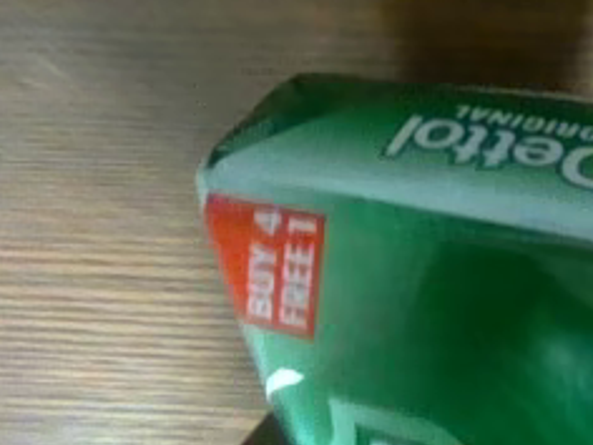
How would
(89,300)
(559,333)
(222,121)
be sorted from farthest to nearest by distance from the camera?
(89,300) > (222,121) > (559,333)

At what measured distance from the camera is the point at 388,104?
2.64 inches

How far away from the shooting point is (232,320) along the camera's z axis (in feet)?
0.448

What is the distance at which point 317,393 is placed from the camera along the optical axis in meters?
0.067

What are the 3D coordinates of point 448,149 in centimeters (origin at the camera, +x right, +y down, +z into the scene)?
(1.2, -0.5, 6.1)

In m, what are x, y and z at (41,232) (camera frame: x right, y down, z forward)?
(-0.037, 0.001, 0.133)

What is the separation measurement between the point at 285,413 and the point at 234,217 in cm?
1.7

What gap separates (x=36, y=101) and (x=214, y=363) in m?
0.052

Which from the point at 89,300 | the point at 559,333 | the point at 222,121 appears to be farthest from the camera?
the point at 89,300

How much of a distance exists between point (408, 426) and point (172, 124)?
2.50 inches

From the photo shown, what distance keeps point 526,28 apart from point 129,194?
62 mm

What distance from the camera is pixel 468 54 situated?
0.098 metres

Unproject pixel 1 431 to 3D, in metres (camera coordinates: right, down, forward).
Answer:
(-0.052, 0.037, 0.167)

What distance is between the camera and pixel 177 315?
13.8 centimetres

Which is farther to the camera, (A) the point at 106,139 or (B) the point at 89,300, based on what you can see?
(B) the point at 89,300

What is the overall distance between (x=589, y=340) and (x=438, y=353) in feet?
0.037

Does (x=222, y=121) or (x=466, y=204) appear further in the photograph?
(x=222, y=121)

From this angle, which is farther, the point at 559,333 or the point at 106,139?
the point at 106,139

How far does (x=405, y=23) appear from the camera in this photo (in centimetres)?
9.7

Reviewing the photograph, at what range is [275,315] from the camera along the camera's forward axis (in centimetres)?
6.6

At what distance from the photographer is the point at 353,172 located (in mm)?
61

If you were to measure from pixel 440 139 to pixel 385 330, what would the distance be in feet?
0.049

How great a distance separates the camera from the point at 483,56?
98 mm
